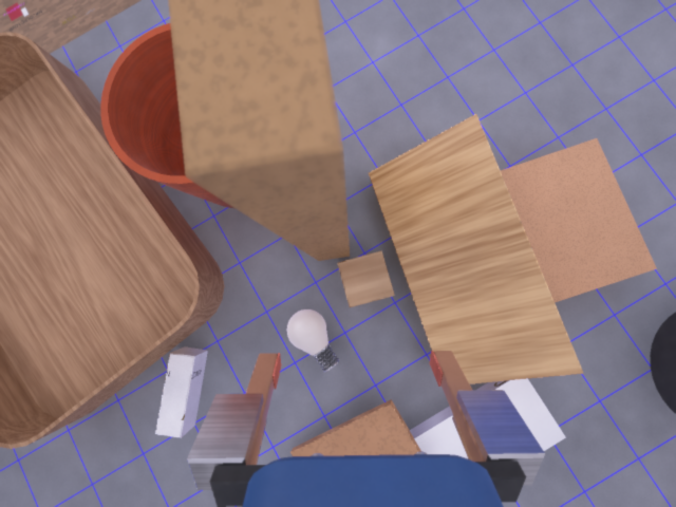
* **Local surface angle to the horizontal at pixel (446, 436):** 0 deg
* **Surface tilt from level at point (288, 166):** 90 deg
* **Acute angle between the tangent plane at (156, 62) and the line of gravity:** 4 deg
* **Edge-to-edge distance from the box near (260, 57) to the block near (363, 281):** 0.2 in
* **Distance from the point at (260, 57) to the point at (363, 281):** 6.1 in
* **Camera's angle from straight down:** 6 deg
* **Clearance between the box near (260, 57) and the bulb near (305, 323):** 1.4 in
